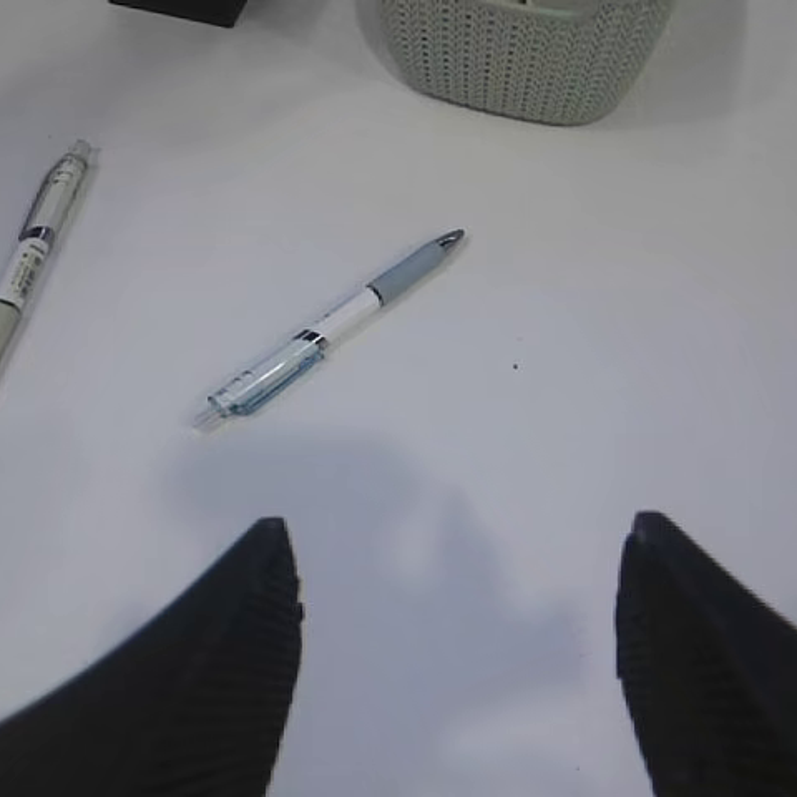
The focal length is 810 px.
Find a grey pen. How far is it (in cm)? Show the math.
Position in the image: (263, 381)
Opposite edges: (199, 427), (461, 231)
Apparent span = sqrt((461 - 199)^2 + (427 - 231)^2) = 327 px
Actual span ≈ 14.5 cm
Distance from the camera = focal length * actual span / apparent span = 810 * 14.5 / 327 = 35.9 cm
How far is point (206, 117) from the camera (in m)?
0.412
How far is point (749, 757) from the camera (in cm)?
7.4
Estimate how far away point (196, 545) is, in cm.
31.0
